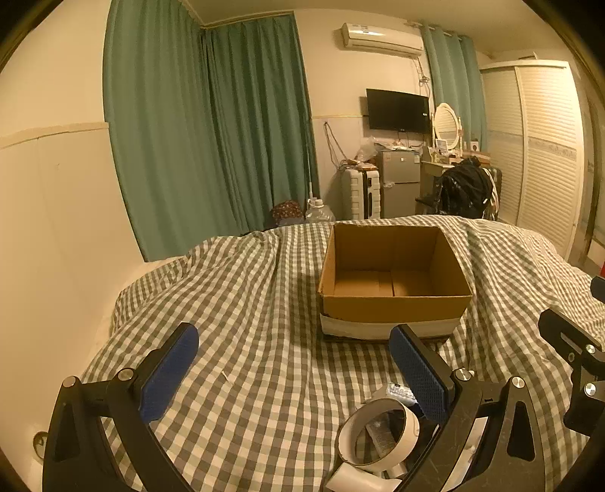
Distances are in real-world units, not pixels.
I want to know how far the point at (225,167) is from the point at (401,136). A rough figure will do.
~182 centimeters

How far is the point at (366,81) from where the picture was taken? A rough figure will do.
~175 centimeters

Where in the image can you see a suitcase? Not visible? Then just say 'none'.
(359,193)

Find the small fridge. Give the pixel, then the depth in centimeters. Not visible? Then just say 'none'.
(400,181), 185 centimeters

